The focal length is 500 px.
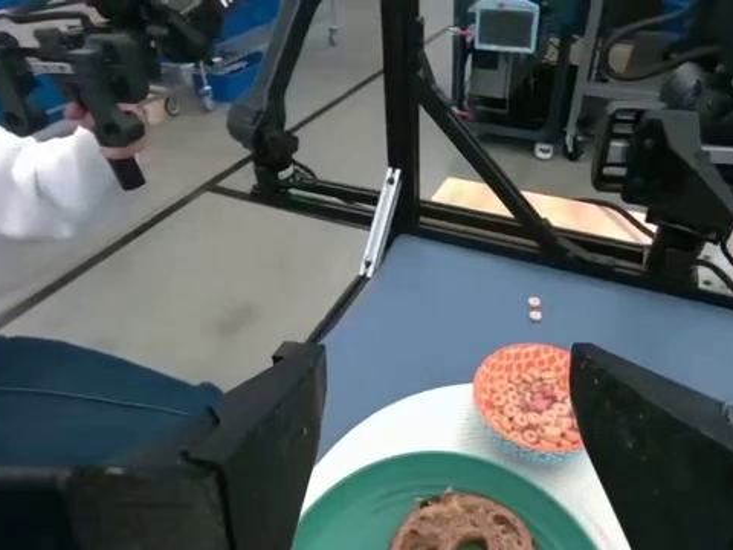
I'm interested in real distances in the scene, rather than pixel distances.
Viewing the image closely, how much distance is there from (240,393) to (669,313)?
606mm

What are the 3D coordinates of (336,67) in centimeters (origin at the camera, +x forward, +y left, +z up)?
(394.5, 23.1, 164.1)

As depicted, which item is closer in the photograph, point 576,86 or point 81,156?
point 81,156

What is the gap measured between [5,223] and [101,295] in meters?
1.42

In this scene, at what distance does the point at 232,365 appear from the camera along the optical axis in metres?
1.57

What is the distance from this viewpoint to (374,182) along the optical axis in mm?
2551

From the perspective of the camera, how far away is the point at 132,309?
5.925 feet

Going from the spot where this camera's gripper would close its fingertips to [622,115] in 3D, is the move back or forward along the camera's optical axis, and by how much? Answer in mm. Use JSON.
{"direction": "forward", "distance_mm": 189}

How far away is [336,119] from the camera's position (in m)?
3.20

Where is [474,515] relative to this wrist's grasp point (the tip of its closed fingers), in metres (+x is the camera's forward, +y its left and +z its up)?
(0.268, -0.066, -0.167)

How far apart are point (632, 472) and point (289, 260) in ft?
6.28

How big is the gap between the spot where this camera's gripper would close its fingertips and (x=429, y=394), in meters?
0.40

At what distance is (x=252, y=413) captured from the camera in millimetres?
73

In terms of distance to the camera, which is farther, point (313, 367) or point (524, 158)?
point (524, 158)

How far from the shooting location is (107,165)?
22.74 inches

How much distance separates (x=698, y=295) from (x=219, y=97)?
360.9 centimetres

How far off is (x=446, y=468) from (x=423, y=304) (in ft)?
0.78

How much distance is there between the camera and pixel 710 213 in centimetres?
26.8

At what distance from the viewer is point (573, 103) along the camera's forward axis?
2.49 meters

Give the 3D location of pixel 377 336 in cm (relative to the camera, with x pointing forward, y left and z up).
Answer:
(57.1, -1.4, -7.1)

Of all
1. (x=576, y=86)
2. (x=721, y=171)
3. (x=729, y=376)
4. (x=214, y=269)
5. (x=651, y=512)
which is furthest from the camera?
(x=576, y=86)

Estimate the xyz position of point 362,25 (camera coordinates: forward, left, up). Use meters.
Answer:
(4.827, 0.032, 2.434)

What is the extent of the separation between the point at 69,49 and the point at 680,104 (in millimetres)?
554

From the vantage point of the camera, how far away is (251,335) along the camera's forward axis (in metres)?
1.66

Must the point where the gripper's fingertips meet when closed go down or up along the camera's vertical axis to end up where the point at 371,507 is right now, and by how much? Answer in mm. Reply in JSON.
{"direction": "down", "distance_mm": 169}

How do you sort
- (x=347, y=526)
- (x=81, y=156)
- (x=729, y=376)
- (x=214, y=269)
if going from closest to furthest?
1. (x=347, y=526)
2. (x=729, y=376)
3. (x=81, y=156)
4. (x=214, y=269)

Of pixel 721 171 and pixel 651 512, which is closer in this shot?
pixel 651 512
